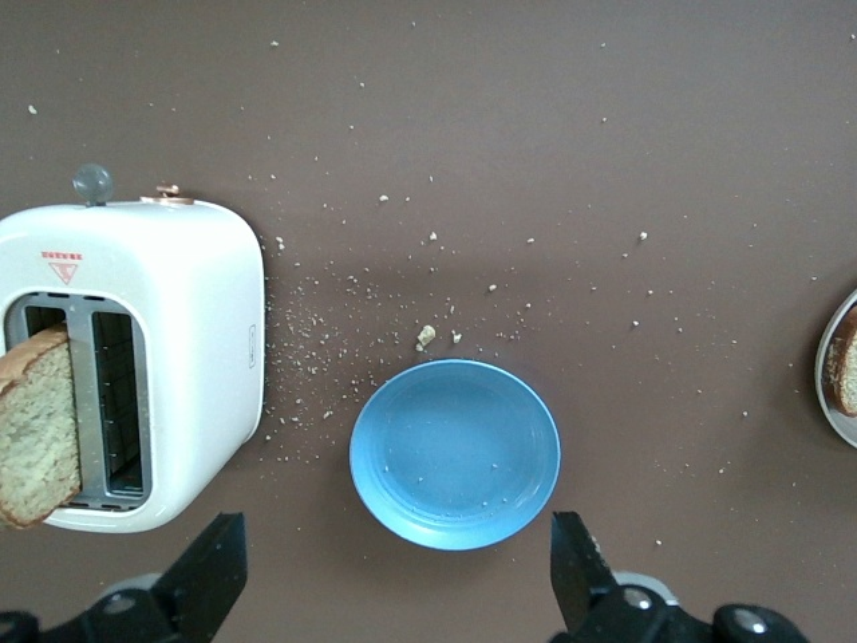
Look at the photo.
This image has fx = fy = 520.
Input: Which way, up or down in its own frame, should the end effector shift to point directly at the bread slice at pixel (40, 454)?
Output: To aim directly at the bread slice at pixel (40, 454), the end effector must shift, in its own frame, down.
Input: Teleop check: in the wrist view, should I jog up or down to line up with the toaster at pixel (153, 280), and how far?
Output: In the tool frame, the up-or-down offset from the tool line to the toaster at pixel (153, 280) is 7.7 cm up.
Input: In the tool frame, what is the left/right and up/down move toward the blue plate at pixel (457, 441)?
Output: The in-plane displacement from the gripper axis to the blue plate at pixel (457, 441) amounts to 3.3 cm to the right and 7.8 cm down.
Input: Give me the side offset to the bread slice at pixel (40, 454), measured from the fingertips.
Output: Centering the tool tip on the bread slice at pixel (40, 454) calls for a sideways translation of 22.9 cm to the left.
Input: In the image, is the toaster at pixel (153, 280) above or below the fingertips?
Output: The toaster at pixel (153, 280) appears above the fingertips in the image.
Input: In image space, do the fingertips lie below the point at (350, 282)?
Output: Yes.
